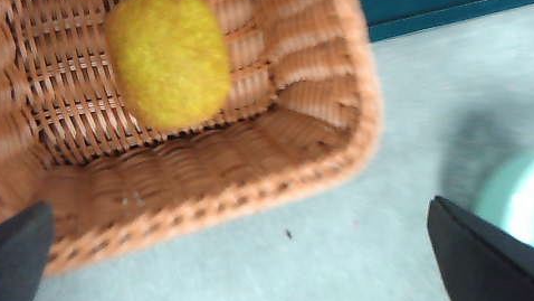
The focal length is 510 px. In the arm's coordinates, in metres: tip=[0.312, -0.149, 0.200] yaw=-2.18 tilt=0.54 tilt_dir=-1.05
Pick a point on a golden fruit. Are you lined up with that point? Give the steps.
Golden fruit: at (169, 56)
Going straight down, the gripper lands at: (187, 188)
Offset right in the picture ~ -0.010 m
Offset up in the picture ~ 0.059 m
Picture right, in the arm's axes = (cos(yaw), sin(yaw)) = (cos(-2.18), sin(-2.18)) = (-0.572, -0.820)
Picture up, in the arm's axes = (-sin(yaw), cos(yaw)) = (0.820, -0.572)
Move = offset right * picture right + offset up * picture up = -0.010 * (-0.572, -0.820) + 0.059 * (0.820, -0.572) = (0.054, -0.026) m
Goal = tip + move = (0.312, -0.149) + (0.054, -0.026) = (0.366, -0.175) m
Length of the move = sqrt(0.054**2 + (-0.026)**2) = 0.060 m
Lined up (within 0.02 m)? 0.060 >= 0.02, so no
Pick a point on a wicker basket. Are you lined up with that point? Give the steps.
Wicker basket: at (324, 62)
Going straight down, the gripper lands at: (187, 188)
Offset right in the picture ~ 0.069 m
Offset up in the picture ~ 0.060 m
Picture right, in the arm's axes = (cos(yaw), sin(yaw)) = (cos(-2.18), sin(-2.18)) = (-0.572, -0.820)
Picture up, in the arm's axes = (-sin(yaw), cos(yaw)) = (0.820, -0.572)
Move = offset right * picture right + offset up * picture up = 0.069 * (-0.572, -0.820) + 0.060 * (0.820, -0.572) = (0.010, -0.091) m
Goal = tip + move = (0.312, -0.149) + (0.010, -0.091) = (0.322, -0.240) m
Length of the move = sqrt(0.010**2 + (-0.091)**2) = 0.092 m
Lined up (within 0.02 m)? 0.092 >= 0.02, so no
